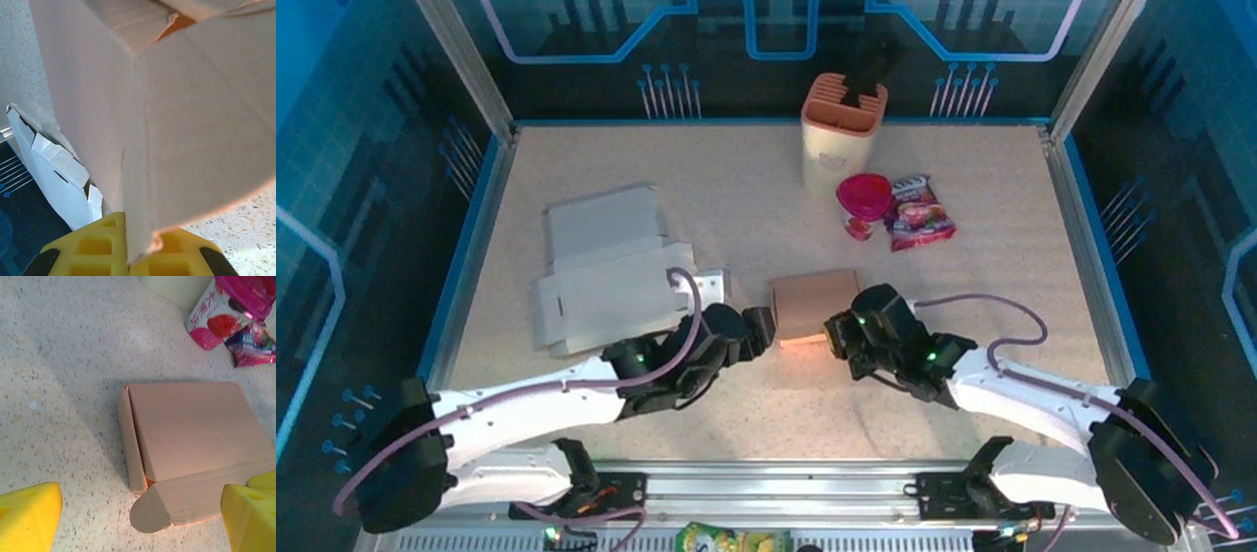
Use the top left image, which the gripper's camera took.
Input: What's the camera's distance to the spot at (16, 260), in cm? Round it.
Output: 62 centimetres
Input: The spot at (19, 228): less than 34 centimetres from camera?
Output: nope
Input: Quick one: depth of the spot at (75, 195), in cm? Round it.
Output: 37 centimetres
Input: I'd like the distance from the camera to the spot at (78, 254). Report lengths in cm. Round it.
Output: 6 centimetres
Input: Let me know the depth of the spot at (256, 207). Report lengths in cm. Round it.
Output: 15 centimetres
